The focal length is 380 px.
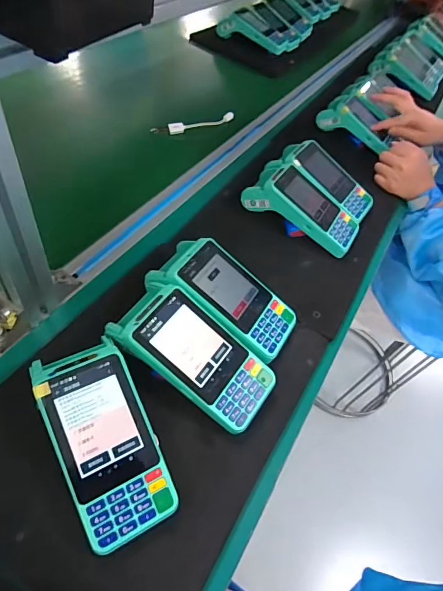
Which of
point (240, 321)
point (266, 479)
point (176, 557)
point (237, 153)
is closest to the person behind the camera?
point (176, 557)

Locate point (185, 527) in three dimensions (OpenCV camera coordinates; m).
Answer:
(-0.030, 0.195, 0.315)

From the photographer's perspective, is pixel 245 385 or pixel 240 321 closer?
pixel 245 385

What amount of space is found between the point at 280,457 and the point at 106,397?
0.181 metres

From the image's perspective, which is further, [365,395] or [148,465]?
[365,395]

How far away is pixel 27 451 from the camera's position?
0.335 metres

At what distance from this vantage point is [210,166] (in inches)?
25.30

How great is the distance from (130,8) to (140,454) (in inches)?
17.95

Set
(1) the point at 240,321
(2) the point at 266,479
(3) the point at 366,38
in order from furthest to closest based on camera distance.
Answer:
(3) the point at 366,38 → (1) the point at 240,321 → (2) the point at 266,479

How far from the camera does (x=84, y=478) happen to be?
29.8 cm

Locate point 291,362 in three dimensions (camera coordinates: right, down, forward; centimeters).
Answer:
(8.1, 7.7, 43.3)

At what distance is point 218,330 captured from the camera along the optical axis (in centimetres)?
38.8

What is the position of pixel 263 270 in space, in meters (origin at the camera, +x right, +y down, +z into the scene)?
(0.058, -0.035, 0.525)

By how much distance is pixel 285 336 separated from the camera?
16.94 inches

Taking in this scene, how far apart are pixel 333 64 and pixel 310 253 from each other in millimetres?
777

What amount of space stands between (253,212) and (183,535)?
42.3 cm

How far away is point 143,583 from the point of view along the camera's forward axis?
0.288 metres

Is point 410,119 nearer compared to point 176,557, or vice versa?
point 176,557

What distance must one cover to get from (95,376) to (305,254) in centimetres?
34.9

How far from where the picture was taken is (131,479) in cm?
30.9

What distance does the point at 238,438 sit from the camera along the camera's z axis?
1.211ft

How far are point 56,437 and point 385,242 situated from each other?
21.61 inches

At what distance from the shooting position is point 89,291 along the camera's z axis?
46.2 cm
